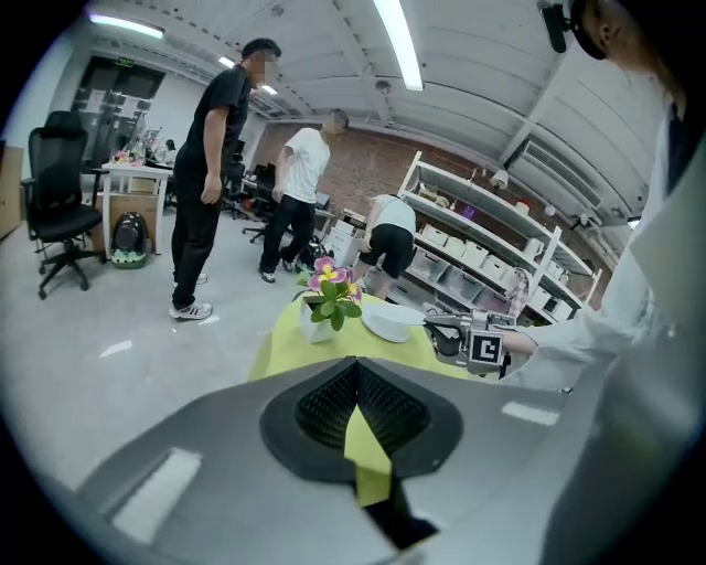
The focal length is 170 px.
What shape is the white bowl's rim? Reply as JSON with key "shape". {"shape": "round"}
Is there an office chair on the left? Yes, there is a black office chair on the left.
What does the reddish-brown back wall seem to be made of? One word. Brick
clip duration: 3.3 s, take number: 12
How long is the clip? The clip is 3.3 s long.
Verify: the spot at x=482, y=251 has smaller depth from the camera than the red brick wall at x=363, y=166. Yes or no? Yes
